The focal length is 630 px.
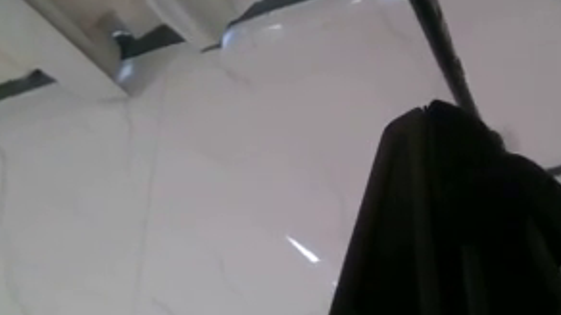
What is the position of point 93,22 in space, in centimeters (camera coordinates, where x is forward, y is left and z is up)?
(187.5, 52.3, 38.8)

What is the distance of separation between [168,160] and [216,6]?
44.9 centimetres

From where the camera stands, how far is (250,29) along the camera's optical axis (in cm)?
181.9

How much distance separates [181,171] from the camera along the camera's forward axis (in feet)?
5.509

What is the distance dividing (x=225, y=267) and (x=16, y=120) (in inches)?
39.29

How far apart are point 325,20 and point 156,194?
64.7 cm

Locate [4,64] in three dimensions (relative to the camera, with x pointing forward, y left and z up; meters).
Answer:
(1.996, 0.809, 0.280)

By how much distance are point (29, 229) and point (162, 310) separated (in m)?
0.550

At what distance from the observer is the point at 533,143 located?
125.8 cm

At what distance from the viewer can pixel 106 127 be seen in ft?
6.190

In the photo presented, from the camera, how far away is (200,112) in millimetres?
1751

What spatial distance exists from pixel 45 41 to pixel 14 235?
54.2 centimetres

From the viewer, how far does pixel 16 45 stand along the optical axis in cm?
175.3

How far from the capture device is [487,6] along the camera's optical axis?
148.6 cm

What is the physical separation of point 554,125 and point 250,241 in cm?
73.1

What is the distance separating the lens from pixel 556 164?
121.4 centimetres

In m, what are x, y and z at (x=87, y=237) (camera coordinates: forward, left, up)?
(1.716, 0.490, -0.208)

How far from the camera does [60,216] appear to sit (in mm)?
1801
